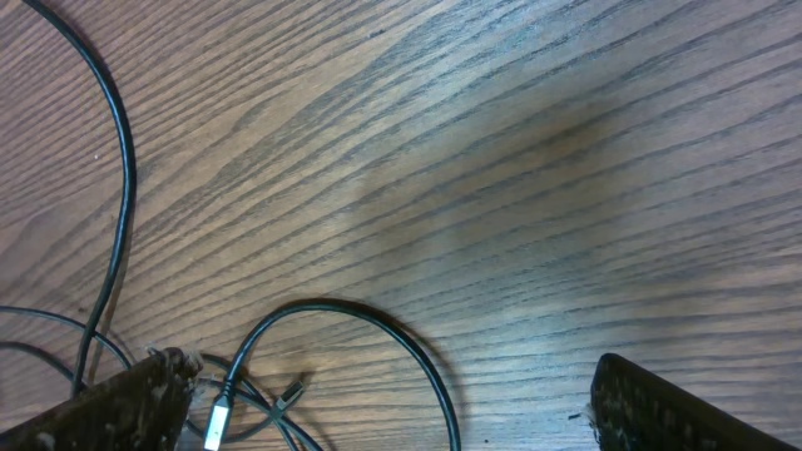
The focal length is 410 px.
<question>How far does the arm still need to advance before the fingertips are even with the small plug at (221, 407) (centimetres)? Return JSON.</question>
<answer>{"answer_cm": 8.9}</answer>
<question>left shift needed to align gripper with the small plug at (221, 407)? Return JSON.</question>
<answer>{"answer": true}</answer>
